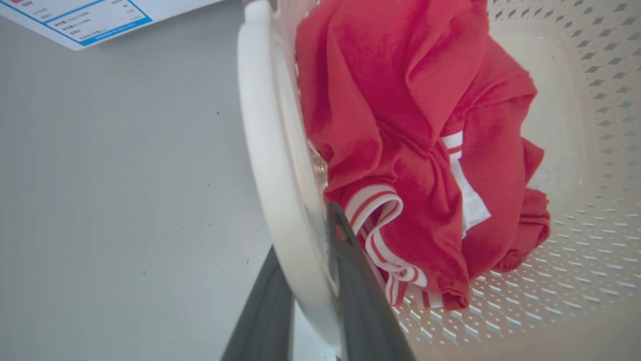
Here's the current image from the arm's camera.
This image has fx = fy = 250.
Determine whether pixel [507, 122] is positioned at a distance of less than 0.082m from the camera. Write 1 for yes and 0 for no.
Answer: 0
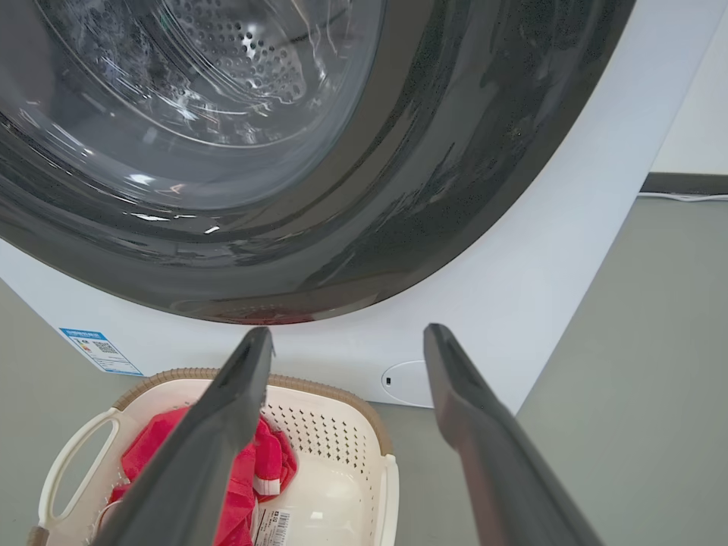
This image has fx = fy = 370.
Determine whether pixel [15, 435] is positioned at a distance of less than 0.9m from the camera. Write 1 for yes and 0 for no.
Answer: 1
